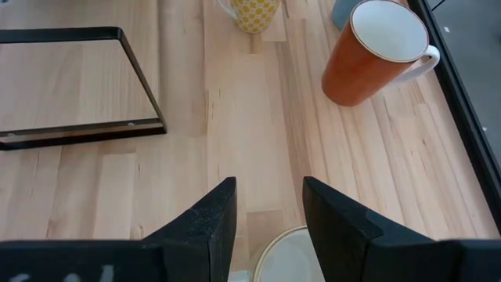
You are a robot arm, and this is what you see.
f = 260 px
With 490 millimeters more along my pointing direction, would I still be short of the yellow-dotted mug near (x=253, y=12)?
No
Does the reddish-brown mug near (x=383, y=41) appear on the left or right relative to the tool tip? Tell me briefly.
It's right for the reddish-brown mug near (x=383, y=41).
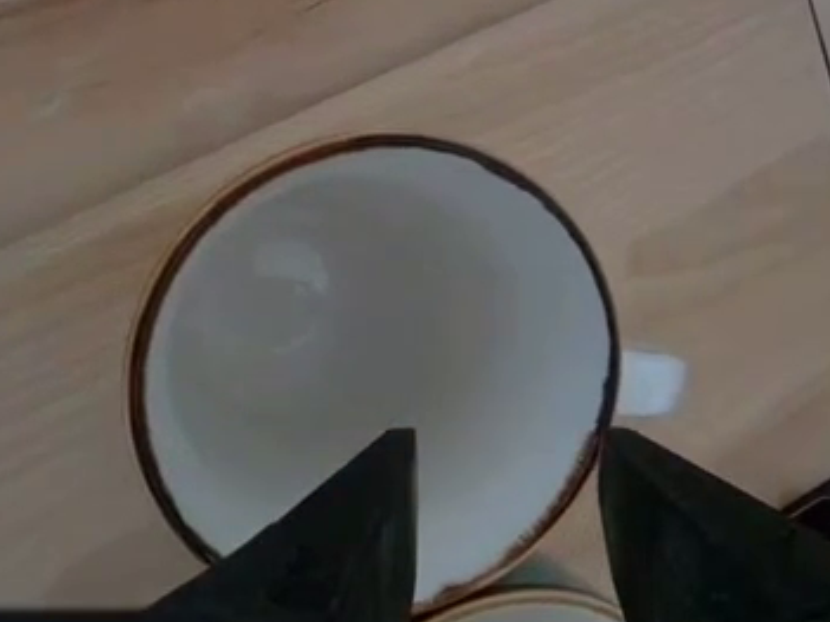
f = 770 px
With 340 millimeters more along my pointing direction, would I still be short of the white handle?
No
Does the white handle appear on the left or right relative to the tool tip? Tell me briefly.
It's right for the white handle.
